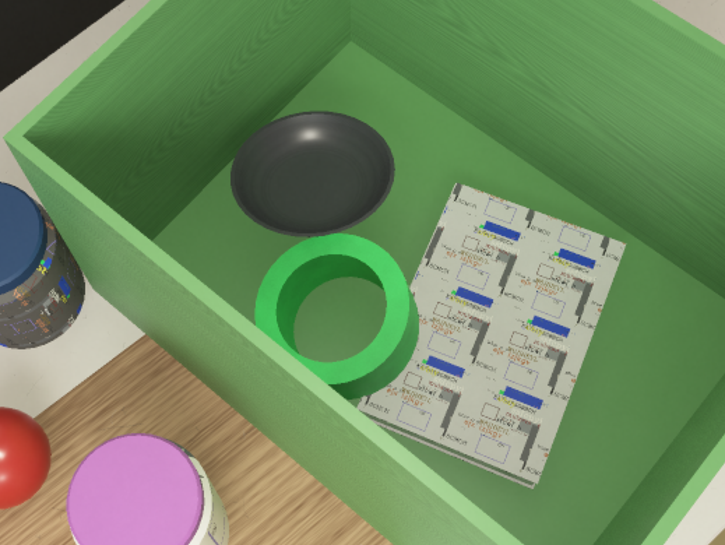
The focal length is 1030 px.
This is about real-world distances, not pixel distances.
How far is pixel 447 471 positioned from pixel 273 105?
312mm

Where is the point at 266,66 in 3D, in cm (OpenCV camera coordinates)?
(-7.1, -15.0, 76.0)

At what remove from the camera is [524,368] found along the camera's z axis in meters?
0.726

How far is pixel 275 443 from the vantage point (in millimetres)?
719

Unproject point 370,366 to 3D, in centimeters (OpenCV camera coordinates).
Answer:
(0.5, 6.1, 67.3)

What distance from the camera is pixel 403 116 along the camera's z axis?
828 mm

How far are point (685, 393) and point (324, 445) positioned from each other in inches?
11.31

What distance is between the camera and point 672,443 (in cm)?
71.2

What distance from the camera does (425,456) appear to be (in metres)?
0.719

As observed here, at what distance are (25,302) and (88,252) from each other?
0.207ft

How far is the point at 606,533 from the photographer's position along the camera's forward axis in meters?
0.668

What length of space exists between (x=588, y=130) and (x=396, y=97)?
17.3 cm

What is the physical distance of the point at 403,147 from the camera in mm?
816

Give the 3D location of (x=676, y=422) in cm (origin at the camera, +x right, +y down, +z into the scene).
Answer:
(21.8, 10.5, 73.1)

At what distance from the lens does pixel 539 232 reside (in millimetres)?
768

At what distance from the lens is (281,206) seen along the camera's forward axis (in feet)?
2.419
